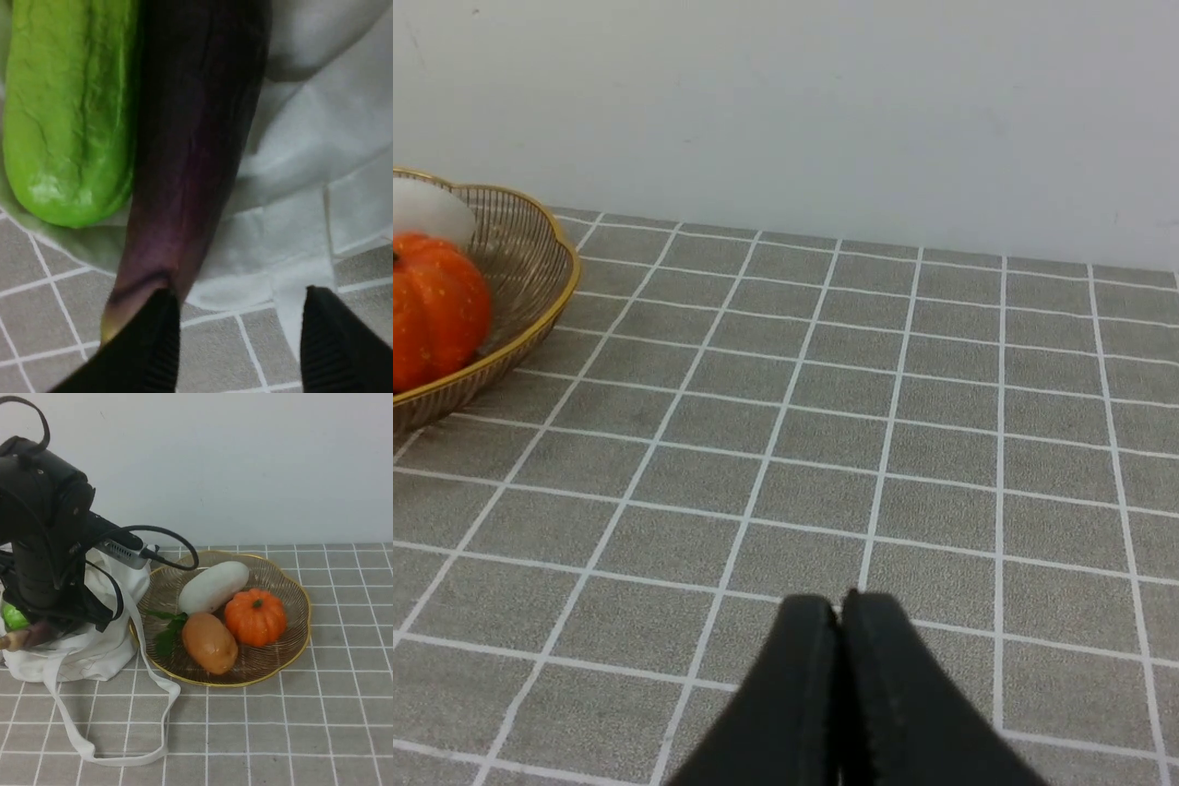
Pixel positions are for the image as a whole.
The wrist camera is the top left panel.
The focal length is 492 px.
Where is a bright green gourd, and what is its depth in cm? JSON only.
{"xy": [68, 109], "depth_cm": 15.0}
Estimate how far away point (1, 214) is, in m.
0.25
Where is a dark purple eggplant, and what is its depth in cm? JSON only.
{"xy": [200, 136], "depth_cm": 15.2}
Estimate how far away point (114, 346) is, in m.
0.09
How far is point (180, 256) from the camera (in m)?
0.16
